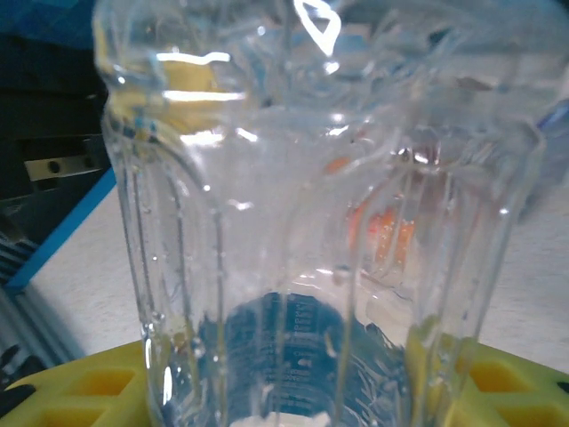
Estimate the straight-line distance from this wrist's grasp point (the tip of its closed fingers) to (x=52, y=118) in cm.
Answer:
15.5

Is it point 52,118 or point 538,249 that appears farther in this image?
point 538,249

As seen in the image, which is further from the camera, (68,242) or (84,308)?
(68,242)

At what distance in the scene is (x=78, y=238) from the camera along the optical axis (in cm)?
63.1

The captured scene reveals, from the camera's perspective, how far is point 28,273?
0.648 metres

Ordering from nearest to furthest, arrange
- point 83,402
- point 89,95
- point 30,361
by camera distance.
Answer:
point 83,402, point 89,95, point 30,361

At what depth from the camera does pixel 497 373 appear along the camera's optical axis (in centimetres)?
7.0

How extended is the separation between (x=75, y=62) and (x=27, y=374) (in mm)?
525

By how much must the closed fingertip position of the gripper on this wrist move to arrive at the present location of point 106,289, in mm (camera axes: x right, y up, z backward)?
(-283, -79, -448)

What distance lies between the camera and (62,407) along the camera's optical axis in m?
0.057

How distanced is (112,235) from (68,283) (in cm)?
10.5

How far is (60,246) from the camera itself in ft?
2.142

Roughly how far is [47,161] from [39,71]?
0.134 ft

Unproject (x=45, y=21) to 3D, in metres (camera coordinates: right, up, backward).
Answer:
(-0.399, 0.325, -0.573)

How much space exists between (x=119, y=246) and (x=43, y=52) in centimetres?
47.0

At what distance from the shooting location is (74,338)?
0.513 meters

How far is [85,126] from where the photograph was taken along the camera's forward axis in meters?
0.181

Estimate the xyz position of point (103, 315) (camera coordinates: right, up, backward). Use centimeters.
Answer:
(-27.2, -14.6, -51.5)

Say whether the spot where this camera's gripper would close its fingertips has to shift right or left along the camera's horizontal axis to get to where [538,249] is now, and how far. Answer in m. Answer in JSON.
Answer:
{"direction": "right", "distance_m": 0.261}

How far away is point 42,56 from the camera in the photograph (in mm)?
161

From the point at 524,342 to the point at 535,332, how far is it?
1.5 cm

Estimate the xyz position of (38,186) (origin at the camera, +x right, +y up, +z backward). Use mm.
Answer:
(-115, 14, -160)

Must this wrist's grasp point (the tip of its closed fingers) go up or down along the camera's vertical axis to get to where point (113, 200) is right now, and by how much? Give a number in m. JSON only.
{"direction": "up", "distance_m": 0.066}

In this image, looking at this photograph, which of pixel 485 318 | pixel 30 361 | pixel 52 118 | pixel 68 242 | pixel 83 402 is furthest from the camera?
pixel 68 242

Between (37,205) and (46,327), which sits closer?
(46,327)

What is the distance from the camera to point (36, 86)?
15.6cm

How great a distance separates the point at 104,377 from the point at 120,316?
49.1 cm
